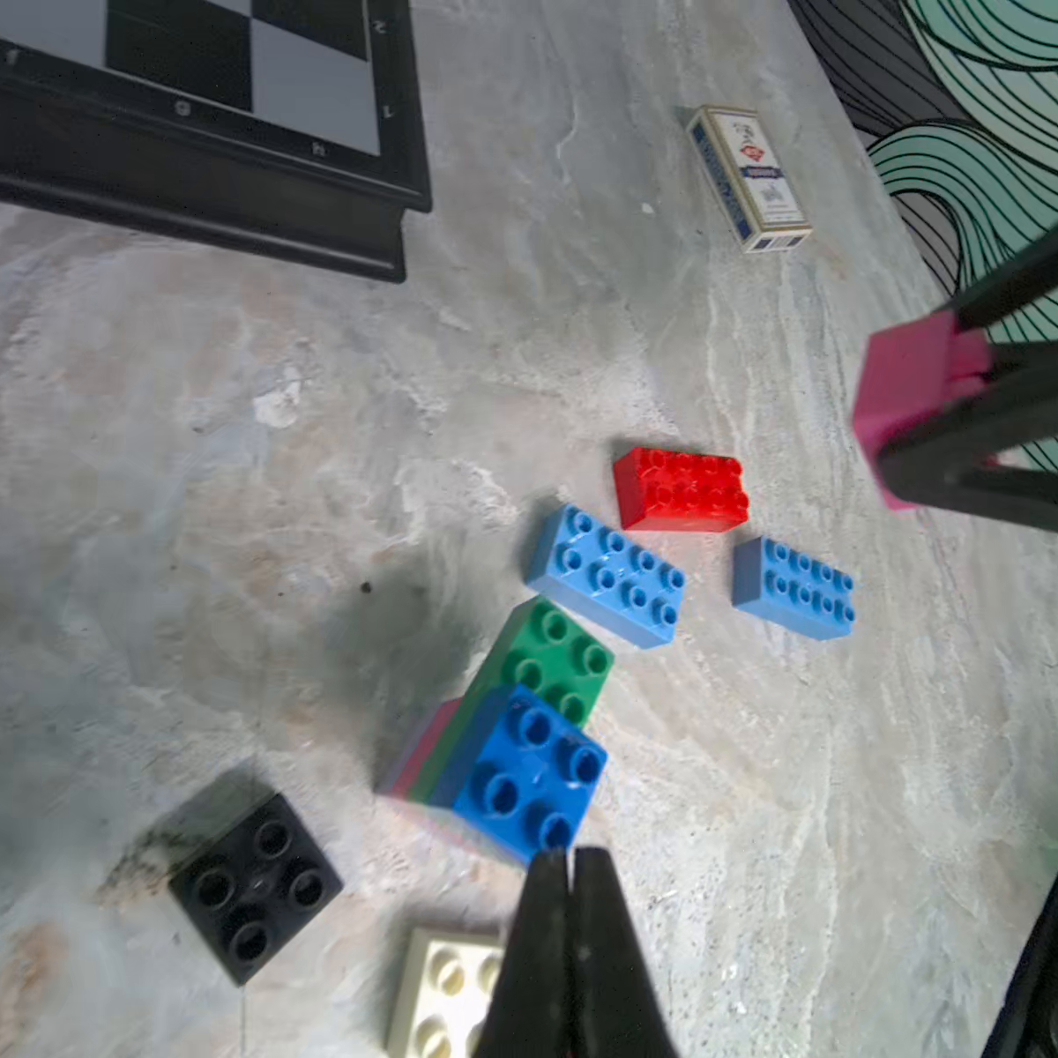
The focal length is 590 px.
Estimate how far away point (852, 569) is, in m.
0.350
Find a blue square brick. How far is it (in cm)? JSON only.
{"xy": [527, 774], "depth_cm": 14.0}
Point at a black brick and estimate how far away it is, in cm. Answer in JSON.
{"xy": [254, 880], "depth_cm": 15.7}
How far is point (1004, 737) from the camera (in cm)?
38.4
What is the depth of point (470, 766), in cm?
13.7
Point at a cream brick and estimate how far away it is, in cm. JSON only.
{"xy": [442, 994], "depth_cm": 17.0}
